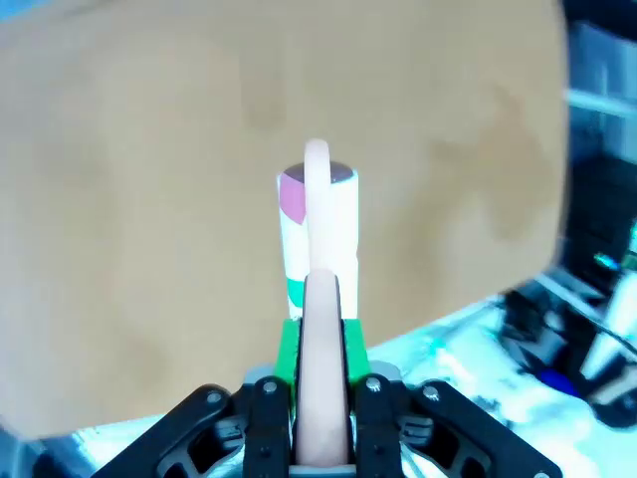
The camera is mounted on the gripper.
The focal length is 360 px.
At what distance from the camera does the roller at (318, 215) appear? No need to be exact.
16 cm

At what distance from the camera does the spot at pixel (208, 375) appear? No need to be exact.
50 cm

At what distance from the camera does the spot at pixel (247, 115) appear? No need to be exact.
38 cm

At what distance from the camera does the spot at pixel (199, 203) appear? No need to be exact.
40 cm

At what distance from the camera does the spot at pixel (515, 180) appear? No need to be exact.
58 cm

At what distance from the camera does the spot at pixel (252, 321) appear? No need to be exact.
49 cm

